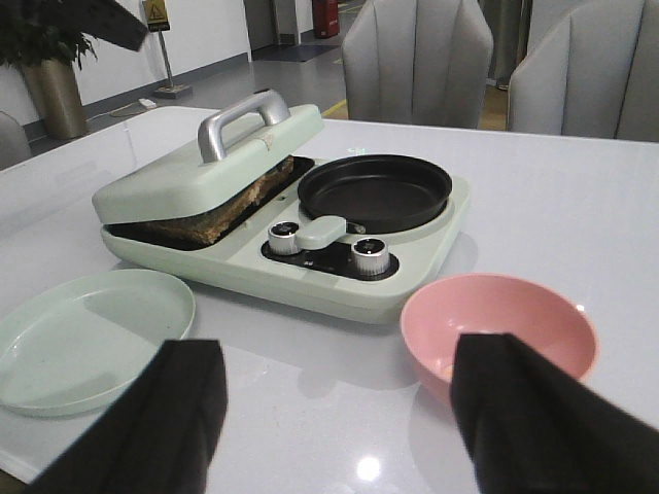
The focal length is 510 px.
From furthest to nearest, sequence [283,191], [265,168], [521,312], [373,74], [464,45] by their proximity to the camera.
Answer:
[373,74]
[464,45]
[283,191]
[265,168]
[521,312]

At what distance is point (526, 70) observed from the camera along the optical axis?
1.172 m

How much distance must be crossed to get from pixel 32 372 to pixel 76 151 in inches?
24.42

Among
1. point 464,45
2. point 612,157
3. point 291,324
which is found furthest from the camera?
point 464,45

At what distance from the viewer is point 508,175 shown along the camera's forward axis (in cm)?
72.0

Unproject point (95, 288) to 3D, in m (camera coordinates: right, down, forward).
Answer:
(-0.239, 0.055, 0.527)

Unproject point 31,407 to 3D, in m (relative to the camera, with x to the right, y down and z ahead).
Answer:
(-0.221, 0.129, 0.383)

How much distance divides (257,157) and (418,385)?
266 mm

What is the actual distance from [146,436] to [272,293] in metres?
0.384

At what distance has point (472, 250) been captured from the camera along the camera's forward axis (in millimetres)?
556

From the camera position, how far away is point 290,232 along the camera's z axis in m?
0.460

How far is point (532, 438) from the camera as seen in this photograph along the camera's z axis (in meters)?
0.078

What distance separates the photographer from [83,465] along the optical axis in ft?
0.221

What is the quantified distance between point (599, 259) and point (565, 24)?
86.1 cm

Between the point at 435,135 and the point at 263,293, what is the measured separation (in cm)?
53.9

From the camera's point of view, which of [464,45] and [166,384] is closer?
[166,384]

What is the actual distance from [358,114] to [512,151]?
1.029 metres

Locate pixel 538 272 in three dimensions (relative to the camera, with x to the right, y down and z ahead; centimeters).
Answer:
(21.3, 3.7, 51.4)

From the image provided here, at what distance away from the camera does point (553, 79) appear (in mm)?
1186

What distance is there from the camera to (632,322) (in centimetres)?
43.9

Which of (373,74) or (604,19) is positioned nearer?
(604,19)

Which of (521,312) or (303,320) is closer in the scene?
(521,312)

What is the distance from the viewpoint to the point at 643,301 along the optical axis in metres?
0.464
